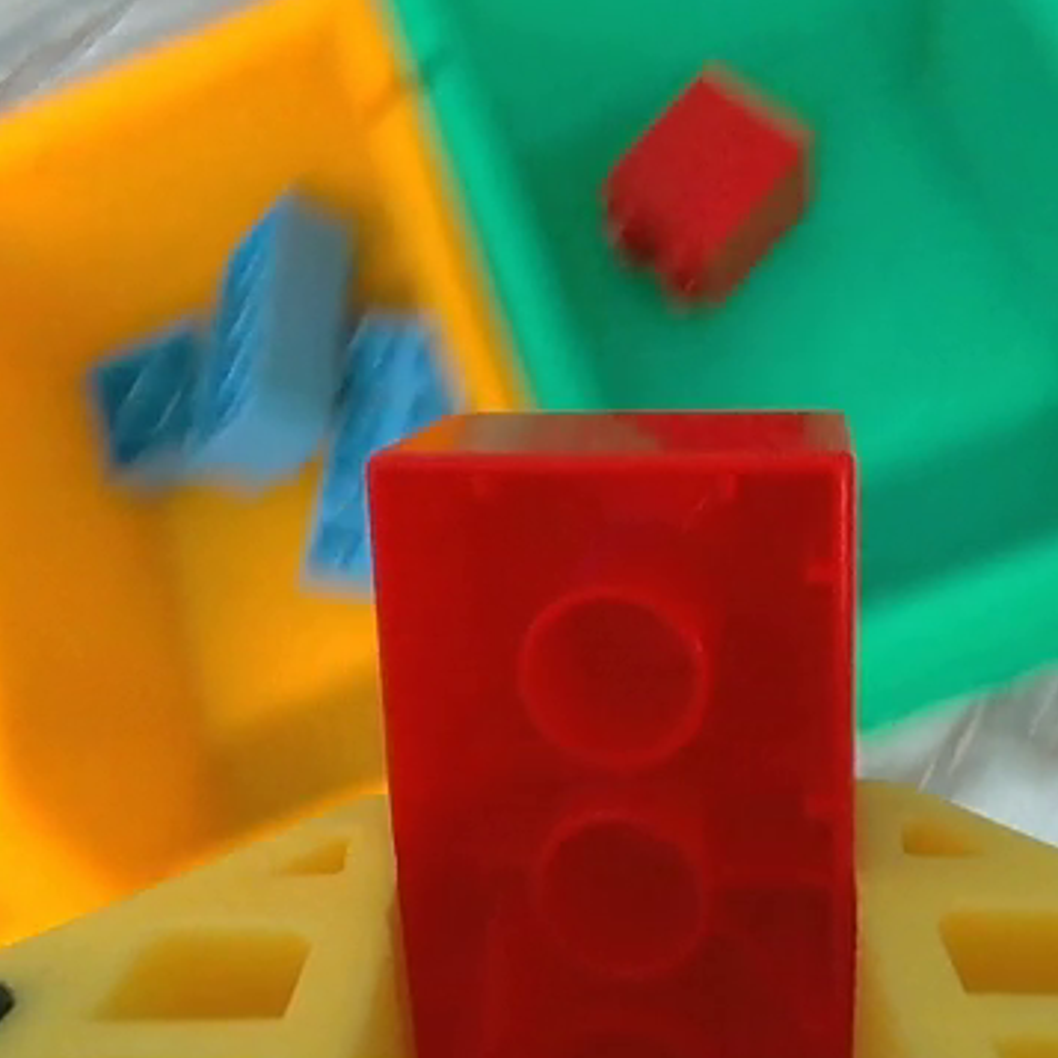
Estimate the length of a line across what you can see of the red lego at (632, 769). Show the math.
Physical span ≈ 2.7 cm
Opposite edges: (389, 769), (852, 769)
Span in the image = 852 − 389 = 463 px
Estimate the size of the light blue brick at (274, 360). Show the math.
Physical span ≈ 7.0 cm
Opposite edges: (251, 488), (303, 202)
Span in the image = √((303 − 251)² + (488 − 202)²) = 291 px
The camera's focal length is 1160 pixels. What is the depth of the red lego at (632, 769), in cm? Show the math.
Depth = focal length × physical span / span in the image = 1160 × 2.7 / 463 = 6.8 cm
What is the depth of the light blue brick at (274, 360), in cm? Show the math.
Depth = focal length × physical span / span in the image = 1160 × 7.0 / 291 = 27.9 cm
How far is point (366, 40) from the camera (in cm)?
23.3
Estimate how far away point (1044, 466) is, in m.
0.26
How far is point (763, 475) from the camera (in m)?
0.07
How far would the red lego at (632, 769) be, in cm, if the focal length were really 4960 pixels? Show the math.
Depth = focal length × physical span / span in the image = 4960 × 2.7 / 463 = 28.9 cm
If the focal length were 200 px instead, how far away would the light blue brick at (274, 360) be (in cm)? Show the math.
Depth = focal length × physical span / span in the image = 200 × 7.0 / 291 = 4.8 cm
